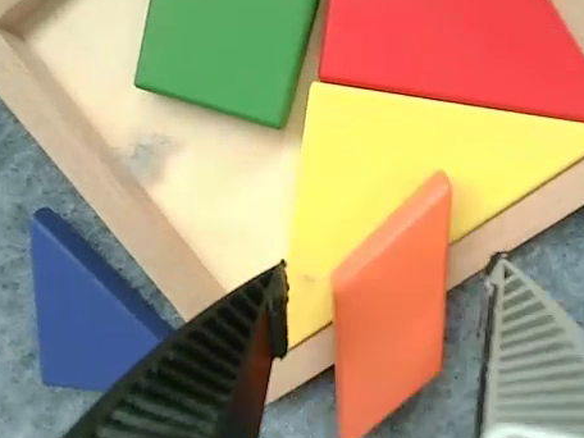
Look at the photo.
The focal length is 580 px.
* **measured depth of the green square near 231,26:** 4.9 inches
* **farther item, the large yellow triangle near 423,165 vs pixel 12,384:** Pixel 12,384
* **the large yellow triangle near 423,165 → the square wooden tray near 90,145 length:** 3.1 inches
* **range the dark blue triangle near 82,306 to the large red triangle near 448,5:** 4.4 inches
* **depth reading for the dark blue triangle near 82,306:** 5.9 inches
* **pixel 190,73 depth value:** 5.1 inches
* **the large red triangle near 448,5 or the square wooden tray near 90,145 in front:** The large red triangle
